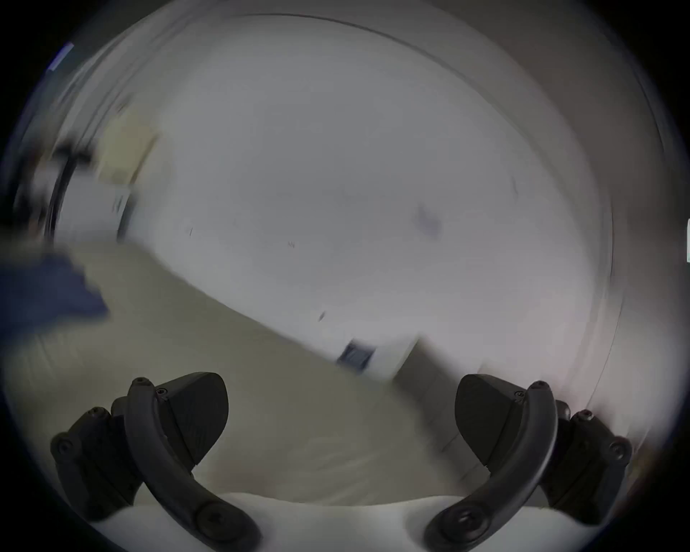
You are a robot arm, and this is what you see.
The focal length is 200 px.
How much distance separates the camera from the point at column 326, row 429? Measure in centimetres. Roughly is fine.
52 cm

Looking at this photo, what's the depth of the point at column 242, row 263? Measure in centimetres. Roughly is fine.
102 cm

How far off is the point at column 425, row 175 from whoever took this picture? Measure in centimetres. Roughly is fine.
107 cm

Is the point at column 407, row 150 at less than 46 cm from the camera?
No

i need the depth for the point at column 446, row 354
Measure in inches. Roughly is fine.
49 in

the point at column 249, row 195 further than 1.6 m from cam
No

